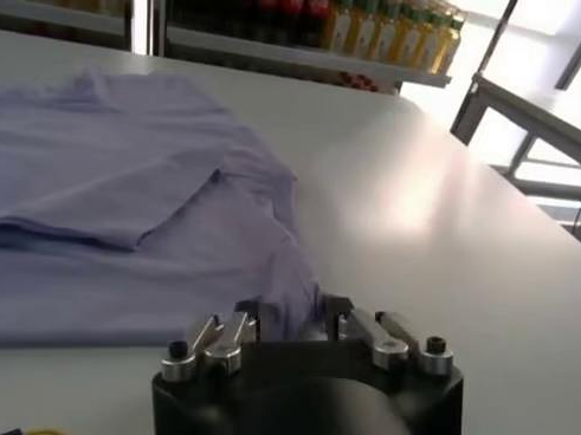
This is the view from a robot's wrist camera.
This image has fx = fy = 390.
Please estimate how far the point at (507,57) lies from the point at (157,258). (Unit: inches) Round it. 89 inches.
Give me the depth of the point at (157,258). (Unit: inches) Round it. 10 inches.
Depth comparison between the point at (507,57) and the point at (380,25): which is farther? The point at (507,57).
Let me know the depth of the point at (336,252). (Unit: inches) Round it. 12 inches.
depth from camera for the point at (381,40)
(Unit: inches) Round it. 46 inches.
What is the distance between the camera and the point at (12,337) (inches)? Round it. 7 inches.
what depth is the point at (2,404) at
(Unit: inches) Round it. 6 inches.
